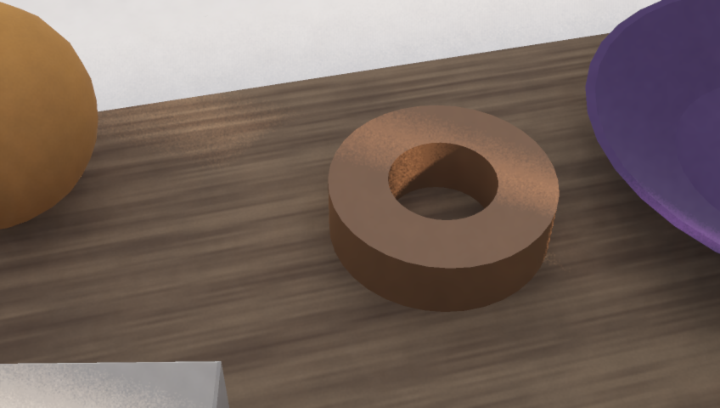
Pixel (319, 389) and pixel (594, 25) differ in depth, and the closer of them is pixel (319, 389).
The vector from pixel (222, 172) to pixel (227, 33) has a length of 131.5 cm.
Pixel (21, 53) is at a depth of 25.1 cm.
For pixel (650, 87) versus pixel (227, 33), closer to the camera is pixel (650, 87).
From the viewpoint of this photo, pixel (222, 172) is 30.2 cm away.
From where the picture was taken, pixel (77, 219) is about 28.7 cm away.
Measured point to point, pixel (650, 87) and pixel (21, 53) are 19.9 cm apart.
